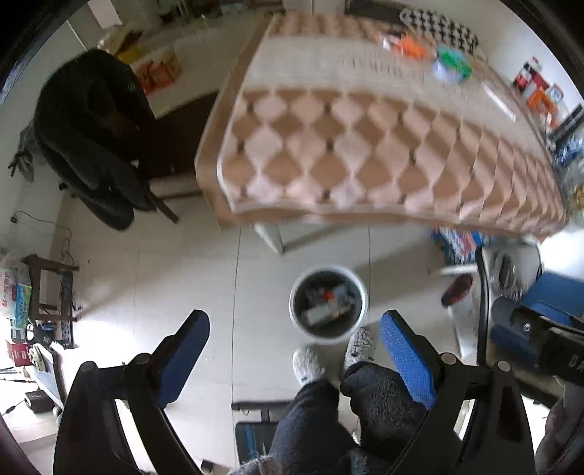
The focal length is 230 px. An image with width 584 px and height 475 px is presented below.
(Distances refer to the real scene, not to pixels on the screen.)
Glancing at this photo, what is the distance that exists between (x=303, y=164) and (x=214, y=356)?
0.915 m

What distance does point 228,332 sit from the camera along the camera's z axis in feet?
2.931

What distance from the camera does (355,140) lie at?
0.257 m

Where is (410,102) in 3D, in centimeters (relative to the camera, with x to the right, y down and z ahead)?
(19.8, -24.6, 27.6)

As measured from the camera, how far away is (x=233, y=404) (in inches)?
31.48

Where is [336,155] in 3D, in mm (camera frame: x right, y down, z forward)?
(54, -115, 254)

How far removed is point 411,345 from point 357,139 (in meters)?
0.259

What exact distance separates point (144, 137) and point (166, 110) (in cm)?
90.9

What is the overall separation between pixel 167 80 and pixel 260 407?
7.673 ft

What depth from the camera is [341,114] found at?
0.886 ft

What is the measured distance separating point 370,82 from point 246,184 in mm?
281

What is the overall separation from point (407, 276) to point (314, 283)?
1.565 ft

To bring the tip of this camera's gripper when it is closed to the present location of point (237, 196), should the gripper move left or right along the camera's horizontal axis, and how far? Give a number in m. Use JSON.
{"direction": "left", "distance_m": 0.081}

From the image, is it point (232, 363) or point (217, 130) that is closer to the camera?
point (217, 130)

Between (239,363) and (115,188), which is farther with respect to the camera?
(239,363)

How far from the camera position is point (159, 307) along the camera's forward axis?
0.926 metres

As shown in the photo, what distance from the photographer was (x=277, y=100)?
0.282 metres

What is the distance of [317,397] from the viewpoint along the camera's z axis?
0.587 meters

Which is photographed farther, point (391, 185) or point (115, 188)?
point (115, 188)

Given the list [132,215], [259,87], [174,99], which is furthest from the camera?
[174,99]

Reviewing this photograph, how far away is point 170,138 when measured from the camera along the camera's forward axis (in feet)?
2.146

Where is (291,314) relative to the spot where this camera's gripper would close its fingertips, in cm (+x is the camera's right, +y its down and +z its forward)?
(-0.4, 16.1, 52.0)

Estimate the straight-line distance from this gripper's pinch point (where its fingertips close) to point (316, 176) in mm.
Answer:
190

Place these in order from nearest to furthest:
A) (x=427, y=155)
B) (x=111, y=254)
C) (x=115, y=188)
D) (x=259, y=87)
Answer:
(x=427, y=155)
(x=259, y=87)
(x=115, y=188)
(x=111, y=254)

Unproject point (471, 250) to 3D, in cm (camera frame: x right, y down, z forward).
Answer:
(73.5, 0.4, 70.6)

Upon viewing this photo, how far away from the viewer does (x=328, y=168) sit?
0.259 metres

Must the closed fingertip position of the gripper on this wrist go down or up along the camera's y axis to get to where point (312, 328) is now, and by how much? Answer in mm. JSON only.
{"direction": "down", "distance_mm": 217}
